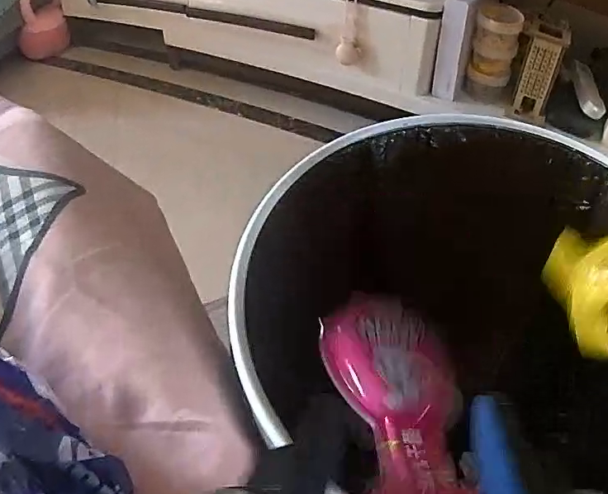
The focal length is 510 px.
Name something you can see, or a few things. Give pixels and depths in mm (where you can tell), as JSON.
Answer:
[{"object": "round bin", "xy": [250, 265], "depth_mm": 179}, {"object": "sofa", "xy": [114, 315], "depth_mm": 189}, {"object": "TV stand", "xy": [279, 1], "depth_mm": 980}, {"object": "pink wrapper", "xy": [395, 389]}]

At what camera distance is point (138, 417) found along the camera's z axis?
16.2cm

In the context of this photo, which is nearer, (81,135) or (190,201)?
(190,201)

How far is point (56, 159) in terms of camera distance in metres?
0.266

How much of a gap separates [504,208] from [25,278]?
0.773ft

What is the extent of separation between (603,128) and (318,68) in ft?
2.000

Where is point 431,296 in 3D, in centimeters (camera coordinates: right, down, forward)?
(7.1, 2.7, 27.8)

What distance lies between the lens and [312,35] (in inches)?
39.23

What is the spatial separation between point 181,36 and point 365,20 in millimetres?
513

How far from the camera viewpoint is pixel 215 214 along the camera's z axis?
0.942 metres

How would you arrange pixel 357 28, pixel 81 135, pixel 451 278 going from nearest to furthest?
pixel 451 278
pixel 357 28
pixel 81 135

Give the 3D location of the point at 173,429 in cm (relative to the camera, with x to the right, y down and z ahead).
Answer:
(-4.5, 5.9, 15.7)

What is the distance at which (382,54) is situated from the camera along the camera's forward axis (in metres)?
0.946

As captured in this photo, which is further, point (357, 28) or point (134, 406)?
point (357, 28)

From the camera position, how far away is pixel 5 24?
1.250 meters

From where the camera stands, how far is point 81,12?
51.50 inches

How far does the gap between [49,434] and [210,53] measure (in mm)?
1178

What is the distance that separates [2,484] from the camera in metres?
0.112
